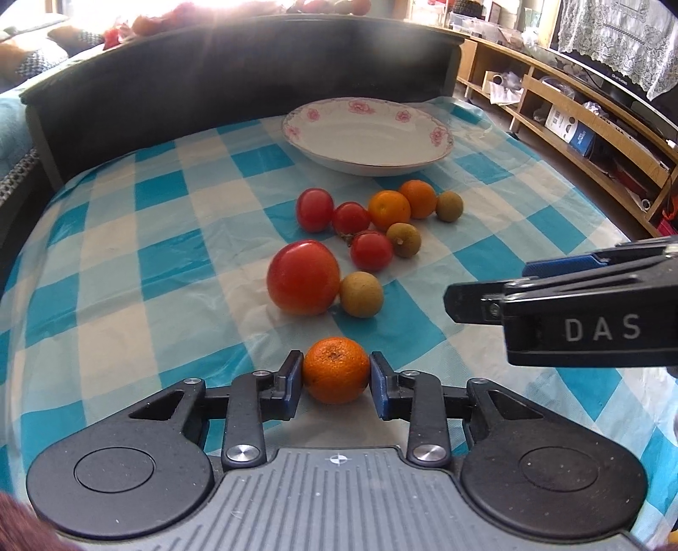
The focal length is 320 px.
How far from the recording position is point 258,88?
13.01 inches

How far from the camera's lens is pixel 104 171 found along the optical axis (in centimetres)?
28.4

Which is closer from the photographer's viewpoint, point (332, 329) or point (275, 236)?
point (332, 329)

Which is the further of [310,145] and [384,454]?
[310,145]

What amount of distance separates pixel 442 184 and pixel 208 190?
224mm

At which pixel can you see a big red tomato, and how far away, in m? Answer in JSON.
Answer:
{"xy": [303, 277], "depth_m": 0.168}

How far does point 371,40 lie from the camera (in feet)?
1.071

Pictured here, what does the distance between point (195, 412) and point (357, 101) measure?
0.384 meters

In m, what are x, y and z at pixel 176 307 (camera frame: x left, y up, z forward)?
(0.103, -0.013, 0.181)

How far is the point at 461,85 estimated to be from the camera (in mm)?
1442

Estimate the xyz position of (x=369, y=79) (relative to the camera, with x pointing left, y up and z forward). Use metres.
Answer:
(-0.041, 0.290, 0.375)

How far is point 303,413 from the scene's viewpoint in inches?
5.90

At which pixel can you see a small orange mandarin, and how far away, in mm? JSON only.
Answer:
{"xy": [336, 369], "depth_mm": 131}

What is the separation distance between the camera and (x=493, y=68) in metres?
1.171

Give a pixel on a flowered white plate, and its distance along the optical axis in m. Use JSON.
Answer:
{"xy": [437, 144], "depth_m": 0.304}

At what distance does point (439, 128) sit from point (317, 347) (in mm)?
292

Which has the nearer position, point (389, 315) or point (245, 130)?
point (389, 315)

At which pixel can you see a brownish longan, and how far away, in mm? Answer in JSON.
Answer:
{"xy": [361, 294], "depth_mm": 179}

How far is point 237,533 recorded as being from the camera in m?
0.038

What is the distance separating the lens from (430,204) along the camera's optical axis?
9.39 inches

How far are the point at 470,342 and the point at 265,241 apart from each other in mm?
157
